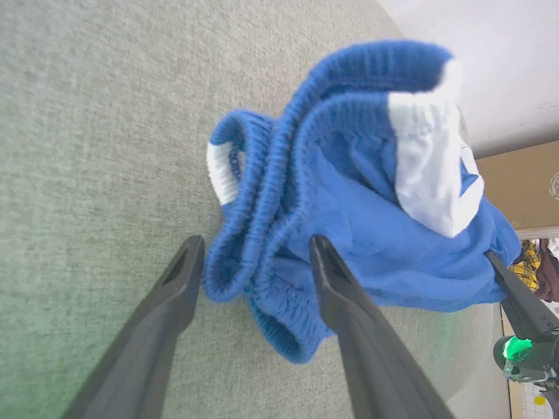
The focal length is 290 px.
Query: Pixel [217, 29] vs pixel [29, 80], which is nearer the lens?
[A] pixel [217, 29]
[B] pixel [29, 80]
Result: B
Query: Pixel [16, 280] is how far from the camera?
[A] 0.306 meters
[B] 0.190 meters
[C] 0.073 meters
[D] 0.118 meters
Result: C
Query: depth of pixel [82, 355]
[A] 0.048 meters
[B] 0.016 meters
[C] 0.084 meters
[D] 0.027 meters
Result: C
